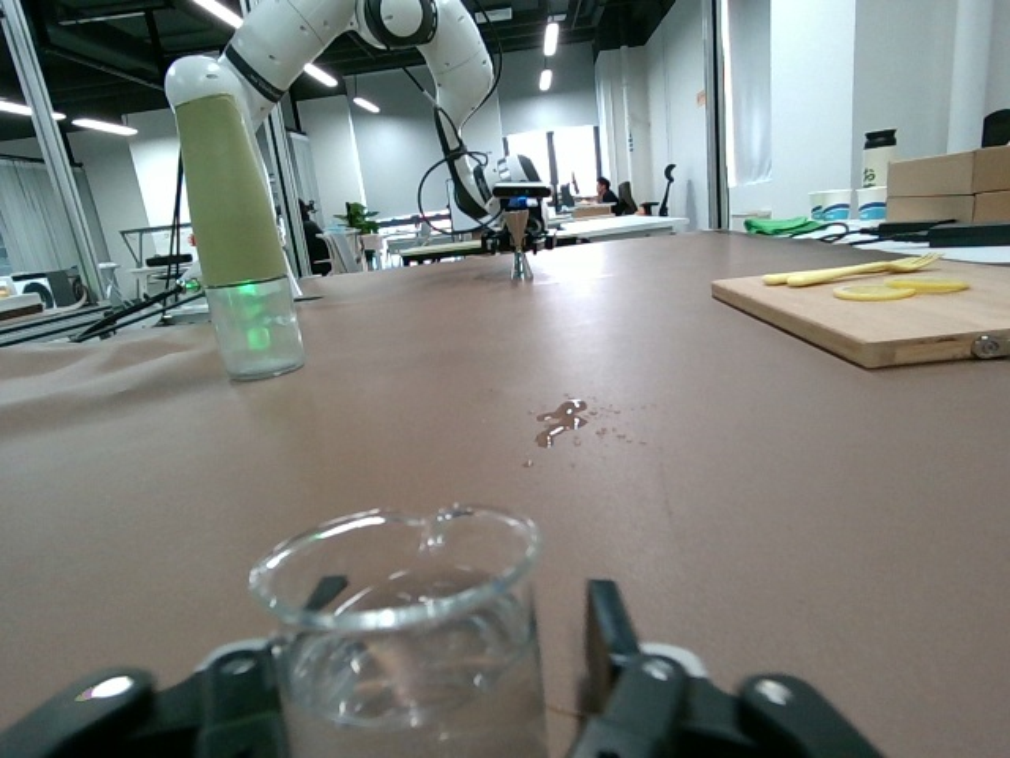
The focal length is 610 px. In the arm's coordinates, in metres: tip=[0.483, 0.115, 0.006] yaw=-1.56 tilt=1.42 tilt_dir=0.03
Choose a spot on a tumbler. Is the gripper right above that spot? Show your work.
Tumbler: pixel (401, 624)
Where the gripper would land: (469, 603)
Gap right in the picture ~ -0.015 m
Gap up in the picture ~ -0.015 m
Picture right, in the arm's axes = (cos(yaw), sin(yaw)) = (cos(-1.56), sin(-1.56)) = (0.011, -1.000)
Picture up, in the arm's axes = (-sin(yaw), cos(yaw)) = (1.000, 0.011)
Move = gap right * picture right + gap up * picture up = -0.015 * (0.011, -1.000) + (-0.015) * (1.000, 0.011) = (-0.015, 0.015) m
Target = tip + move = (0.483, 0.115) + (-0.015, 0.015) = (0.468, 0.130) m
Length of the move = sqrt((-0.015)**2 + 0.015**2) = 0.021 m
Lined up (within 0.02 m)? 0.021 >= 0.02, so no
